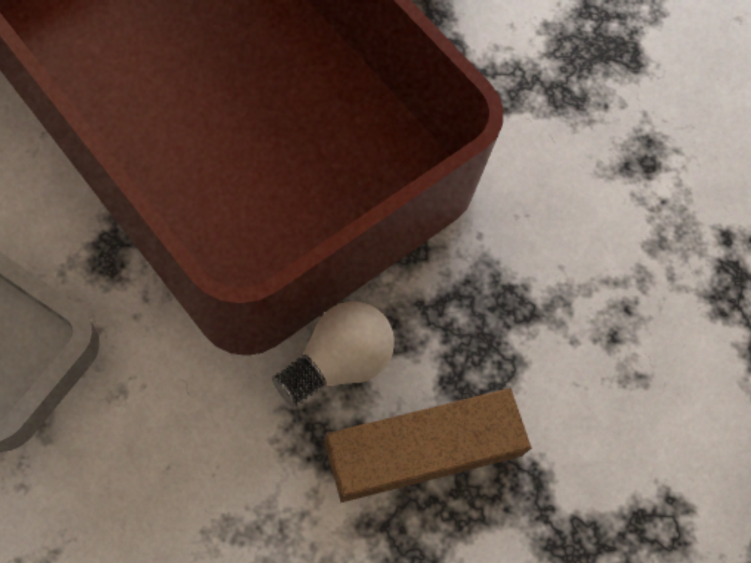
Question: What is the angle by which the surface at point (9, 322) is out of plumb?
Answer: 90°.

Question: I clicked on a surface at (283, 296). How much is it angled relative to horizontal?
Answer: 89°.

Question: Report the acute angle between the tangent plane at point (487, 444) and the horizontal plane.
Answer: 0°.

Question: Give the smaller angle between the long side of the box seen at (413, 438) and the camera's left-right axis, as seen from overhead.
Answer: 16°.

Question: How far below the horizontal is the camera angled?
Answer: 65°.

